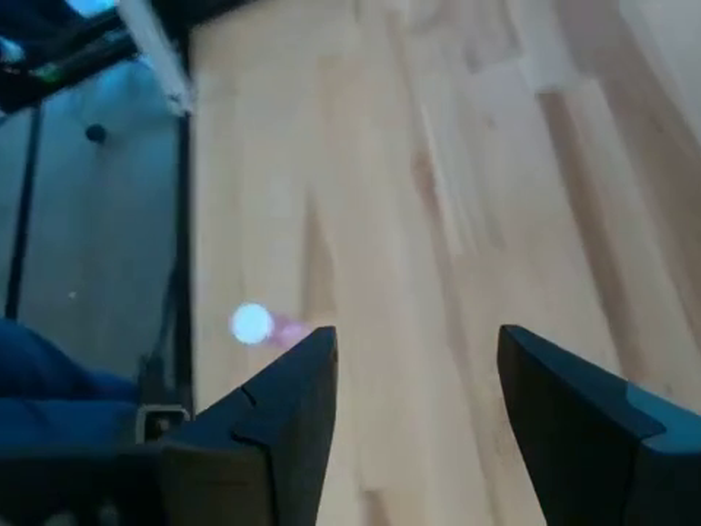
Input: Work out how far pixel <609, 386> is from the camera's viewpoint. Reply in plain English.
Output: Pixel <609, 386> is at a depth of 7.2 cm.
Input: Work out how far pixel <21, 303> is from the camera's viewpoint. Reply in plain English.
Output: Pixel <21, 303> is at a depth of 175.7 cm.
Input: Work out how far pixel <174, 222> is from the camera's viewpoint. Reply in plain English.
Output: Pixel <174, 222> is at a depth of 45.3 cm.
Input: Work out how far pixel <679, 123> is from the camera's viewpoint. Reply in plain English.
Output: Pixel <679, 123> is at a depth of 29.9 cm.
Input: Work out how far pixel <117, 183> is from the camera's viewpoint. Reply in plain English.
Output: Pixel <117, 183> is at a depth of 173.2 cm.
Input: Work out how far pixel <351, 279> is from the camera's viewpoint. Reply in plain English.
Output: Pixel <351, 279> is at a depth of 36.2 cm.
